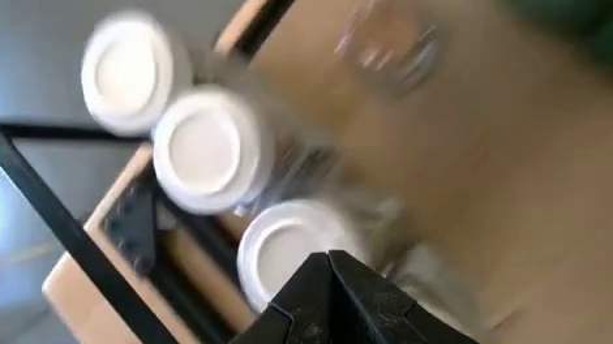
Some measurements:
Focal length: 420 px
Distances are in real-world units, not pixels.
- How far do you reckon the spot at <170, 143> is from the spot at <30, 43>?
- That's roughly 1639 mm.
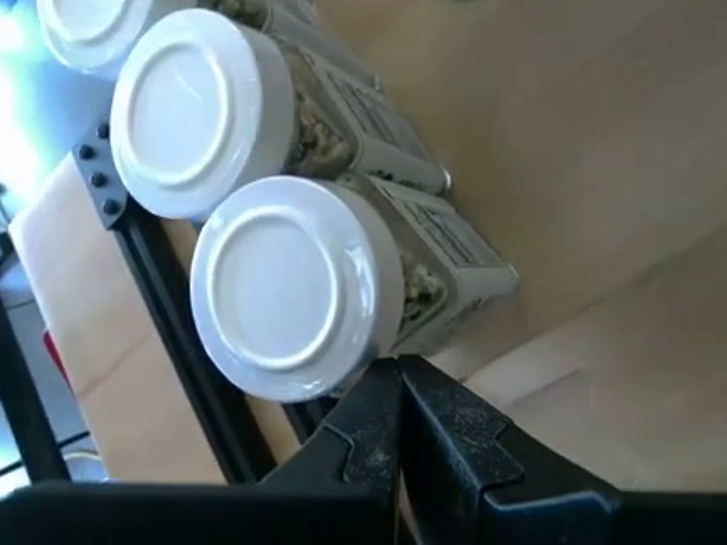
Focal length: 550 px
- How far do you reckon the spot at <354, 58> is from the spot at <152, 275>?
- That's roughly 173 mm.
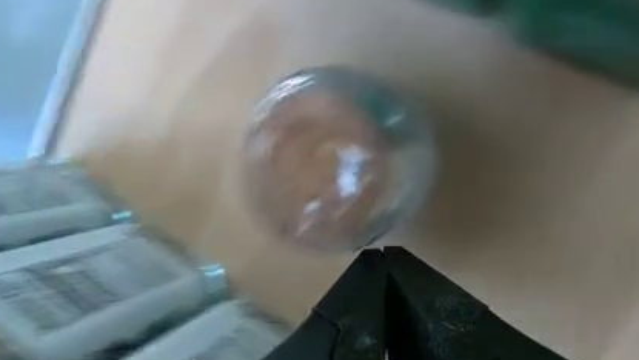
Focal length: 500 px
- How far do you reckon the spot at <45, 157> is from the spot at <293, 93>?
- That's roughly 112 mm.
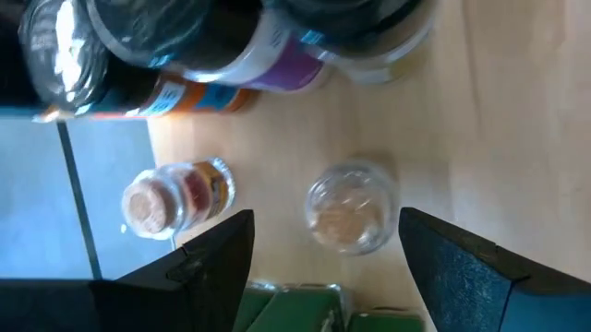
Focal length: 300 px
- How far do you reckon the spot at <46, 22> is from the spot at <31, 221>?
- That's roughly 2228 mm.
